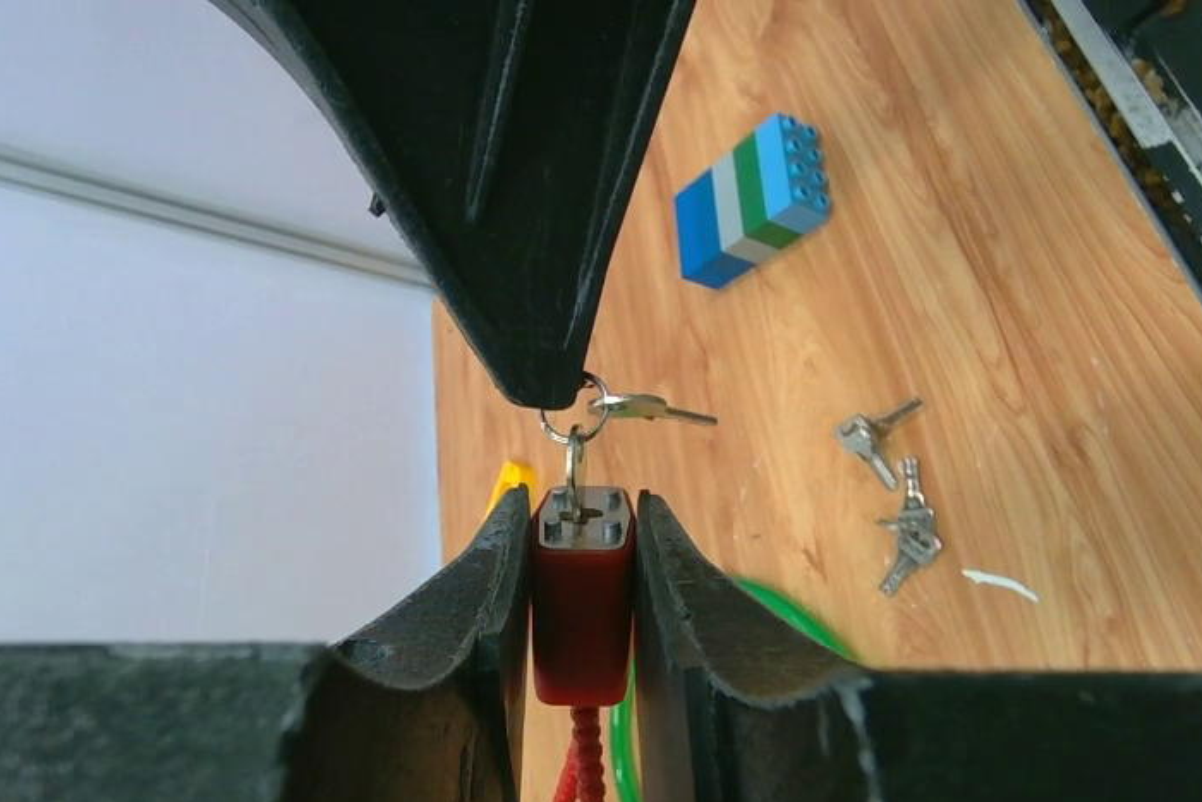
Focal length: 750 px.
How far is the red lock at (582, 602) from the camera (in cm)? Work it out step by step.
Physical size ≈ 3.8 cm
Edges: (582, 488), (582, 704)
Apparent size = 704 − 488 = 216 px
Distance = focal length × physical size ÷ apparent size = 750 × 3.8 ÷ 216 = 13.2 cm
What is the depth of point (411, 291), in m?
0.994
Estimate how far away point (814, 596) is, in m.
0.397
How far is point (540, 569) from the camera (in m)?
0.125
